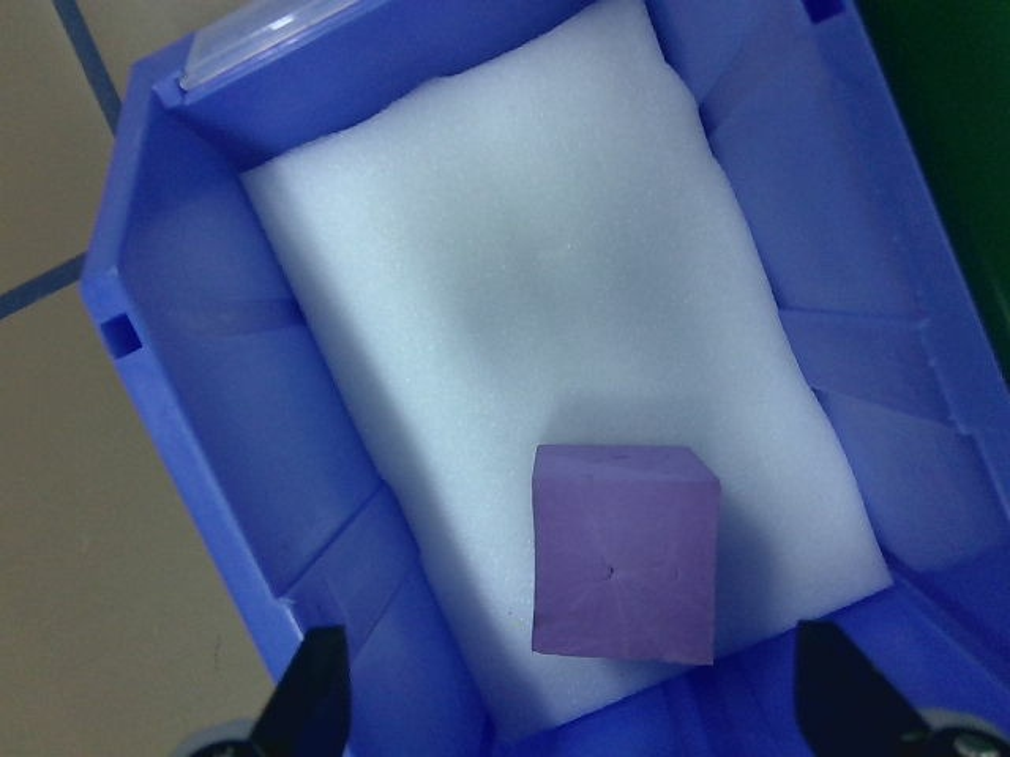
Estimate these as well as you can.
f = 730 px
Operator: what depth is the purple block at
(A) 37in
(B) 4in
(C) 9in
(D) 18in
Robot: (C)
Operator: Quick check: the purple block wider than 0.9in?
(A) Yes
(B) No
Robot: (A)
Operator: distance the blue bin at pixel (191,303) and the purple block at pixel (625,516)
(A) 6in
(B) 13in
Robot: (A)
